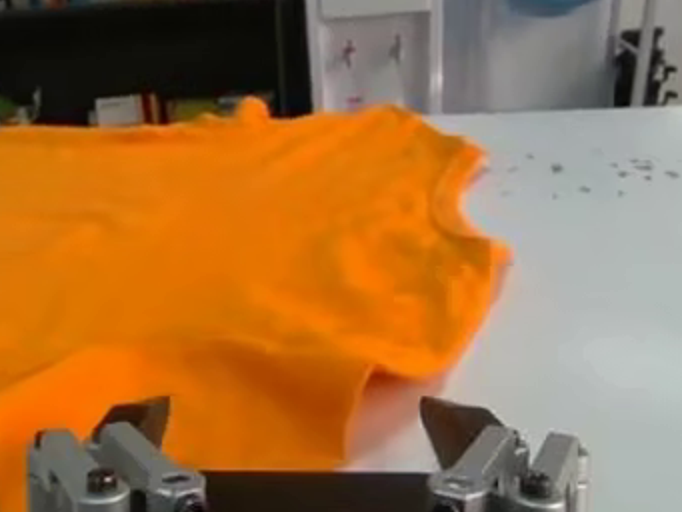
Less than 60 cm between the lens and the point at [167, 243]? yes
Is it the case that the point at [299, 461] is closer to the camera than the shirt located at [139, 263]? yes
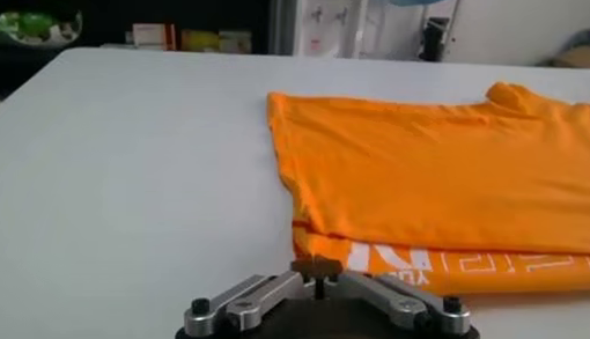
Less than 60 cm between the lens and the shirt located at [466, 190]? yes
Is it the case that the point at [398, 230] is closer to the camera than the point at [113, 147]? yes
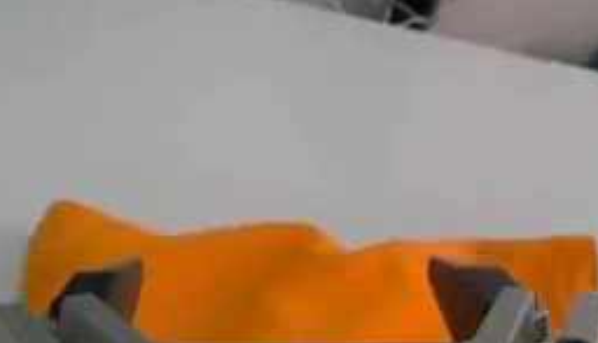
Less than 60 cm between the lens and the point at [103, 120]? yes
Is it the case that the point at [596, 15] is closer to the camera than the point at [110, 61]? no
